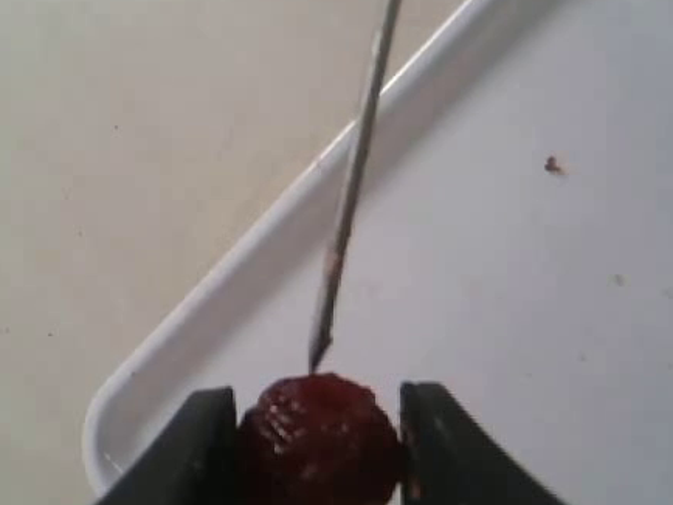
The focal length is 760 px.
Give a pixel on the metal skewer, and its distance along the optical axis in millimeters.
355,164, 252 mm
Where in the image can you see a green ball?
This image doesn't seem to have a green ball in it.
